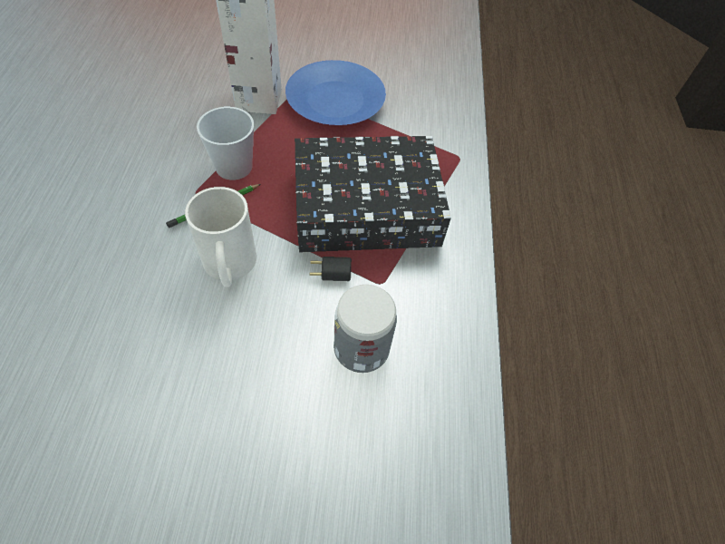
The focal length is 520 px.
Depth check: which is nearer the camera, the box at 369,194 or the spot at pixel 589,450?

The box at 369,194.

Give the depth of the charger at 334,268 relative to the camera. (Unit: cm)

Roughly 69.0 cm.

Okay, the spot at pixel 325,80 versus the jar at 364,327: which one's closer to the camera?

The jar at 364,327.

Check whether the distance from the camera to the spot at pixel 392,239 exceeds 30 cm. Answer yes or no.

Yes.

